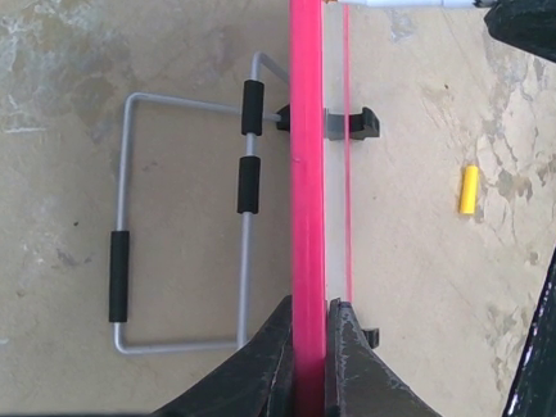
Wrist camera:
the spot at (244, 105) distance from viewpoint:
37cm
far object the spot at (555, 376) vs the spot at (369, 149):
the spot at (555, 376)
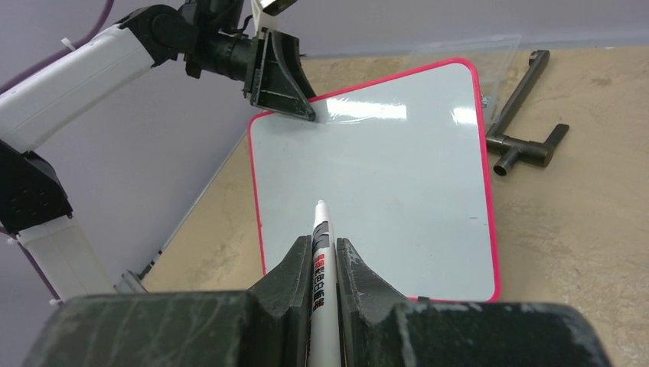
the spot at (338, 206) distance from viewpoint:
45cm
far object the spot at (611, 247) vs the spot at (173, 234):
the spot at (173, 234)
